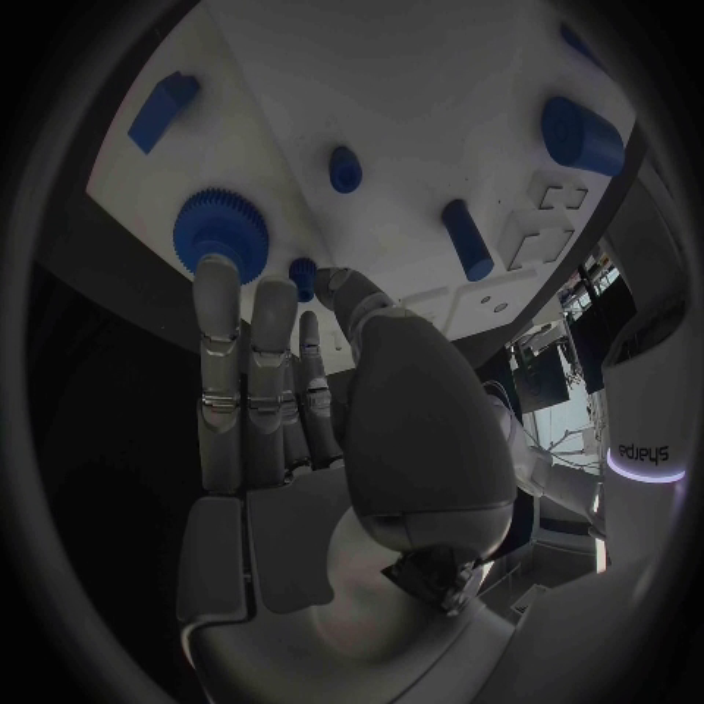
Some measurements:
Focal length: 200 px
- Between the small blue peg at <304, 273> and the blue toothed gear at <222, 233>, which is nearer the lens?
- the blue toothed gear
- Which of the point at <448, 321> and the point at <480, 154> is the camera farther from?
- the point at <448, 321>
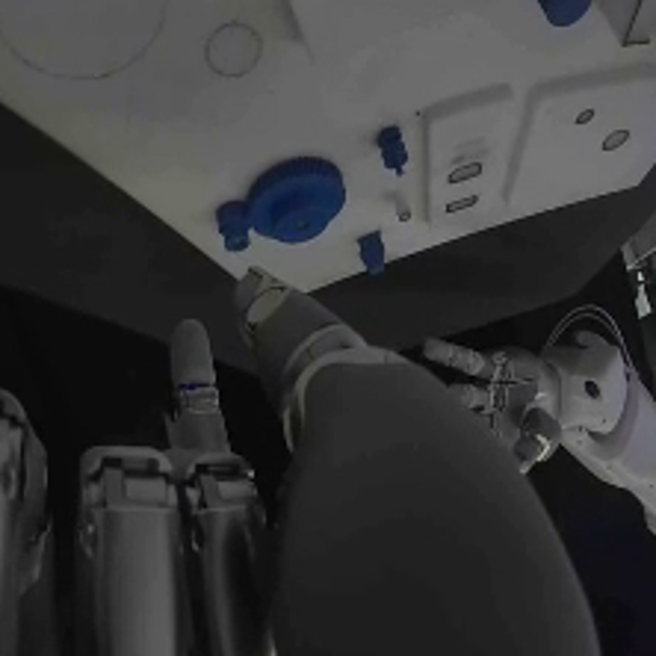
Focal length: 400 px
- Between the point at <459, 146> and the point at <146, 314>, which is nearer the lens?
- the point at <459, 146>
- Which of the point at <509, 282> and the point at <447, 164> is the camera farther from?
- the point at <509, 282>
